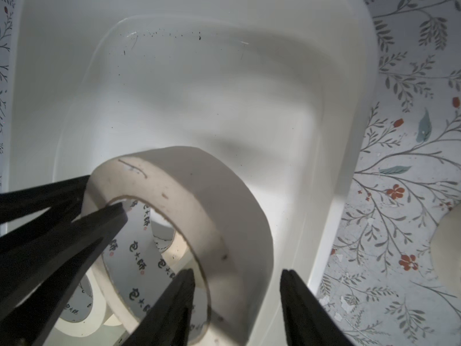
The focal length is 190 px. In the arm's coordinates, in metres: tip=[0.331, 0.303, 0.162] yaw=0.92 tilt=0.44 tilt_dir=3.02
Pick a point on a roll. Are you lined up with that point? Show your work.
Roll: pixel (457, 267)
Spot straight below the gripper: (267, 203)
Gap right in the image ~ 0.200 m
Gap up in the image ~ -0.053 m
Image right, in the arm's axes = (cos(yaw), sin(yaw)) = (cos(0.92), sin(0.92)) = (0.606, 0.796)
Image up, in the arm's axes = (-sin(yaw), cos(yaw)) = (-0.796, 0.606)
Move = gap right * image right + gap up * image up = 0.200 * (0.606, 0.796) + (-0.053) * (-0.796, 0.606) = (0.163, 0.127) m
New position = tip + move = (0.331, 0.303) + (0.163, 0.127) = (0.494, 0.430) m
Distance to move = sqrt(0.163**2 + 0.127**2) = 0.207 m
Lined up (within 0.02 m)? 0.207 >= 0.02, so no
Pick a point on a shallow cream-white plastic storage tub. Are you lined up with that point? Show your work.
Shallow cream-white plastic storage tub: pixel (246, 81)
Spot straight below the gripper: (267, 203)
Gap right in the image ~ -0.028 m
Gap up in the image ~ 0.136 m
Image right, in the arm's axes = (cos(yaw), sin(yaw)) = (cos(0.92), sin(0.92)) = (0.606, 0.796)
Image up, in the arm's axes = (-sin(yaw), cos(yaw)) = (-0.796, 0.606)
Move = gap right * image right + gap up * image up = -0.028 * (0.606, 0.796) + 0.136 * (-0.796, 0.606) = (-0.125, 0.060) m
New position = tip + move = (0.331, 0.303) + (-0.125, 0.060) = (0.206, 0.363) m
Distance to move = sqrt((-0.125)**2 + 0.060**2) = 0.139 m
Lined up (within 0.02 m)? 0.139 >= 0.02, so no
